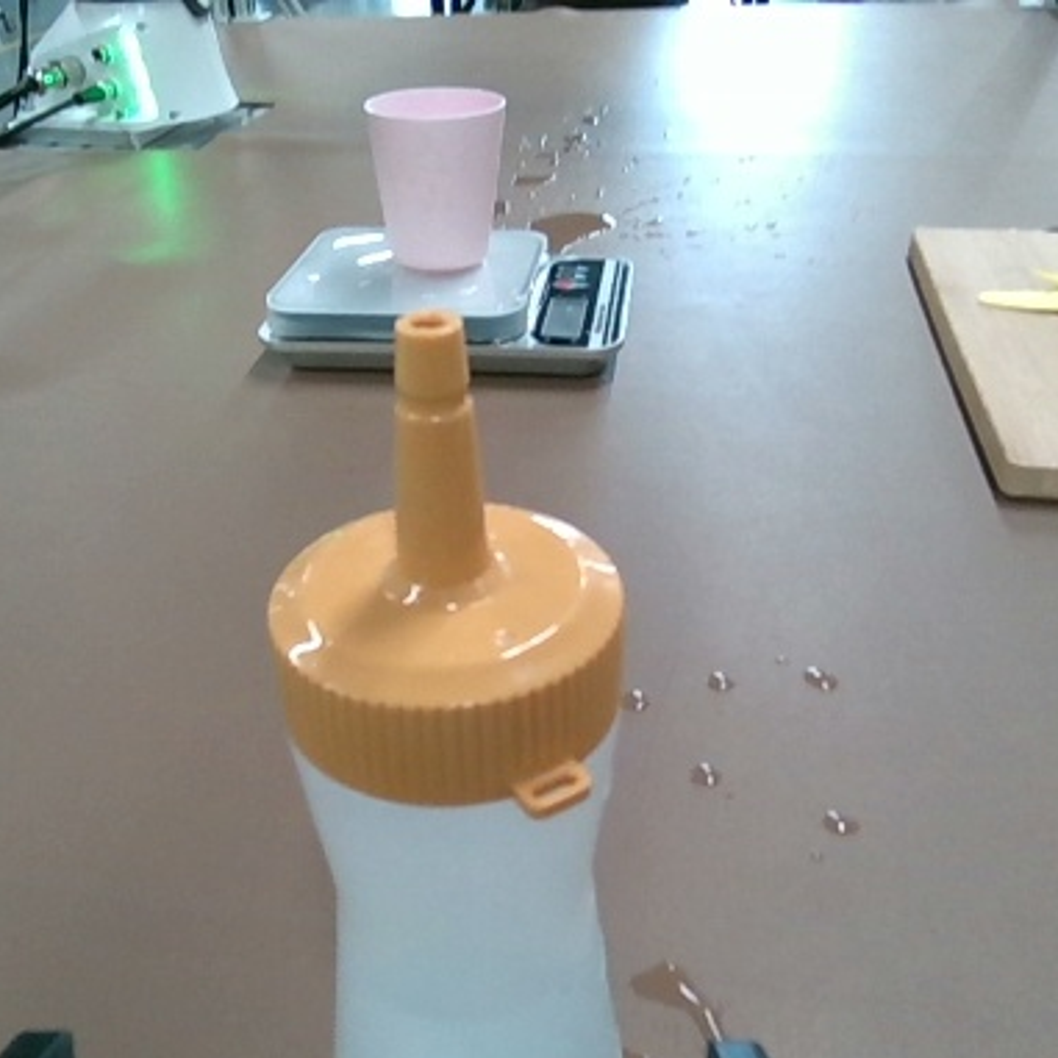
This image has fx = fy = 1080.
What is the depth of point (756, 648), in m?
0.40
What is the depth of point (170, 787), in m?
0.35
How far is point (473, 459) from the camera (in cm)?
14.6
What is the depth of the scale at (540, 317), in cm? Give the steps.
Physical size: about 20.4 cm
Opposite edges: (269, 294), (627, 306)
Apparent size = sqrt((627 - 269)^2 + (306 - 294)^2) = 358 px
Distance = focal length * physical size / apparent size = 1080 * 20.4 / 358 = 61.5 cm
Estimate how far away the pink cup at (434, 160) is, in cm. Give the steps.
Physical size: about 10.2 cm
Opposite edges: (434, 87), (434, 270)
Apparent size = 270 - 87 = 183 px
Distance = focal length * physical size / apparent size = 1080 * 10.2 / 183 = 60.2 cm
